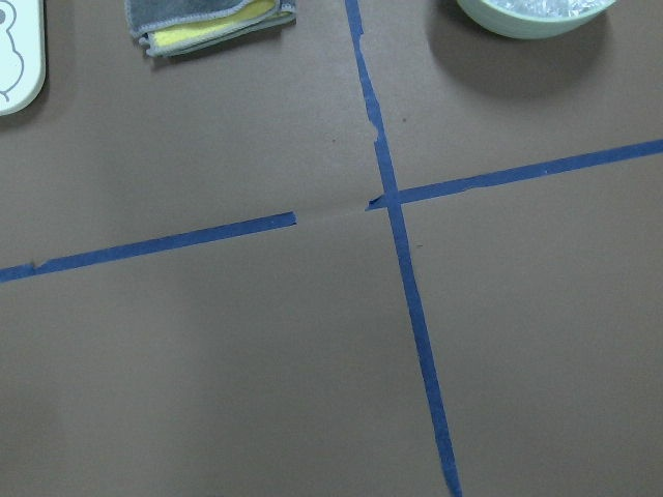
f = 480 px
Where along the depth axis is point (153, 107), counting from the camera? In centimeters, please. 36.6 centimeters.
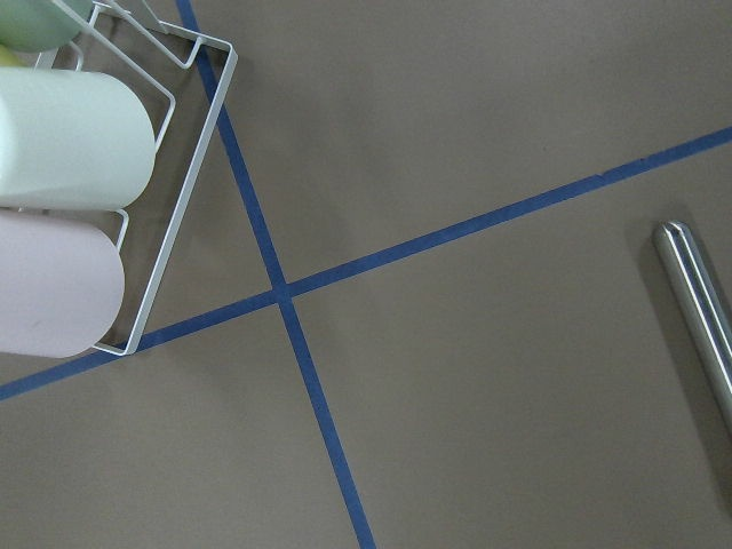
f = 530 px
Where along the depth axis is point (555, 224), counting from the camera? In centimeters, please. 36.4 centimeters.
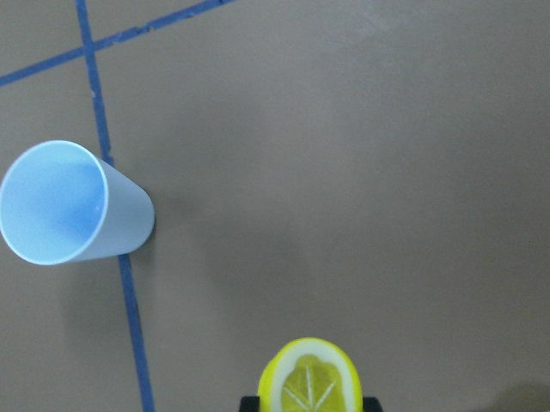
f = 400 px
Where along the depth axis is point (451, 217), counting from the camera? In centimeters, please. 27.9 centimeters.
